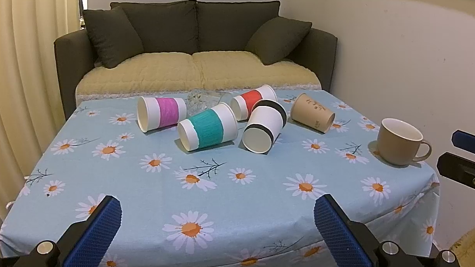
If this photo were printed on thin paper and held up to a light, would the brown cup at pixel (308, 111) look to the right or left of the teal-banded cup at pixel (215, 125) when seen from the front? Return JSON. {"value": "right"}
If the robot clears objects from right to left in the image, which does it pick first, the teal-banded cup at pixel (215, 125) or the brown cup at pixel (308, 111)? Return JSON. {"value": "the brown cup"}
